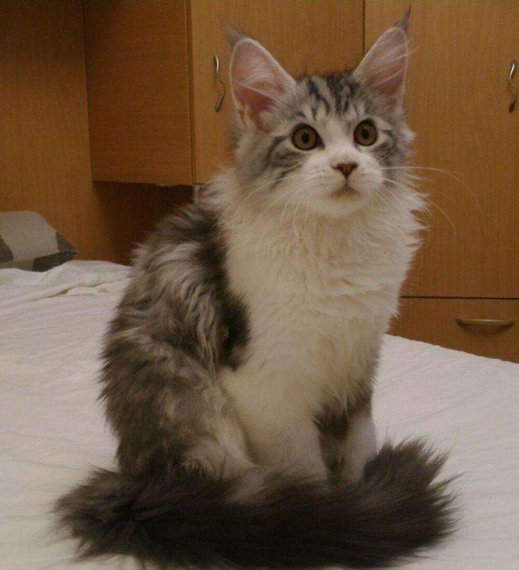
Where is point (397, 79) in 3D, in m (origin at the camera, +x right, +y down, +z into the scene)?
(0.26, -0.39, 1.24)

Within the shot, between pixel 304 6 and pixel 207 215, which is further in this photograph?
pixel 304 6

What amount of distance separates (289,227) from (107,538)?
22.2 inches

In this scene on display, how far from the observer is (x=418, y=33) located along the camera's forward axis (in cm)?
295

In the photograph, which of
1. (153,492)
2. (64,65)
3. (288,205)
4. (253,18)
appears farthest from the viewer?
(64,65)

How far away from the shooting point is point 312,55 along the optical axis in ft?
10.2

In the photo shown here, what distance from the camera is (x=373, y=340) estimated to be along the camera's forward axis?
3.75 ft

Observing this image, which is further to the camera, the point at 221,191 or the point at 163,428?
the point at 221,191

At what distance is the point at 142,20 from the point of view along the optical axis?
3.02 m

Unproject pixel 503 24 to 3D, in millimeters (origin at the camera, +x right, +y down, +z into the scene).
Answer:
(1061, -1134, 2863)

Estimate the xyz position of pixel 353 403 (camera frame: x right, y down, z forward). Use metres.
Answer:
(0.17, 0.22, 1.21)

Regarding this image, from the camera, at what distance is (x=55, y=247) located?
3059 mm

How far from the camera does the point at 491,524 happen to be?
1.02m

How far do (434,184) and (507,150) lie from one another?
1.12 ft

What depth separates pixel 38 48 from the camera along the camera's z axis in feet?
11.3

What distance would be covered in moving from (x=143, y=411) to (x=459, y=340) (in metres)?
2.31

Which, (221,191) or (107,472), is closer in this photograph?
(107,472)

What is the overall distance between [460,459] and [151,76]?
234 centimetres

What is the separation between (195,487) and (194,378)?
184 mm

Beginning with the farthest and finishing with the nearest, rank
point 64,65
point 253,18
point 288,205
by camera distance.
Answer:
point 64,65 → point 253,18 → point 288,205

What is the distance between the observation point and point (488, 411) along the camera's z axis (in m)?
1.47

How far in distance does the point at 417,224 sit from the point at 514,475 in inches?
19.2

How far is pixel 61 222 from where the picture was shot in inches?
144
